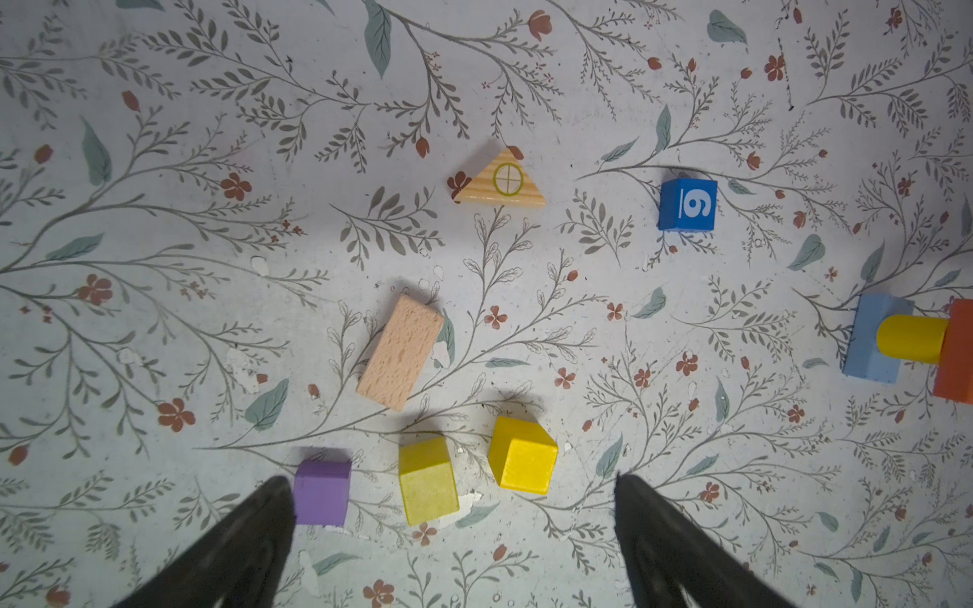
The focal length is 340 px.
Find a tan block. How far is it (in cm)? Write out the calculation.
Position in the image: (407, 340)
Edges: (378, 402), (423, 305)
Size in pixels = √((423 − 378)² + (402 − 305)²) = 107 px
Real size ≈ 5.9 cm
Distance from the camera = focal length × real size ÷ size in pixels = 340 × 5.9 ÷ 107 = 18.7 cm
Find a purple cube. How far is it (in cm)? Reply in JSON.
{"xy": [322, 480], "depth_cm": 19.8}
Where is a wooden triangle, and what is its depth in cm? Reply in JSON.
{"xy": [501, 184], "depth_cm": 20.1}
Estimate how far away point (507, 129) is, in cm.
21.3
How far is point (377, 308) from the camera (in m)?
0.21
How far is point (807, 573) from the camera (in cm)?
27.7
